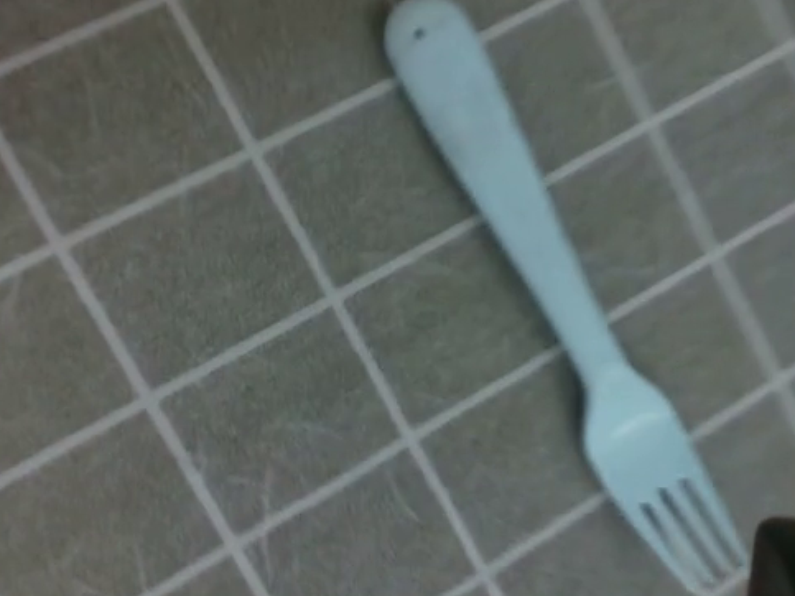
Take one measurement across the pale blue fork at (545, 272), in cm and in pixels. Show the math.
Actual size ≈ 18.2 cm
Edges: (403, 1), (711, 588)
Apparent size = √((711 - 403)² + (588 - 1)²) = 663 px
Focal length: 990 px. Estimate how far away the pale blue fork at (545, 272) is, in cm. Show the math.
Distance = focal length × actual size / apparent size = 990 × 18.2 / 663 = 27.2 cm
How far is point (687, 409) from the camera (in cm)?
28.1
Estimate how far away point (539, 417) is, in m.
0.269
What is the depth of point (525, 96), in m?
0.272
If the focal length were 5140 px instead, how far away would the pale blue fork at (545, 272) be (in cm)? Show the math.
Distance = focal length × actual size / apparent size = 5140 × 18.2 / 663 = 141.1 cm
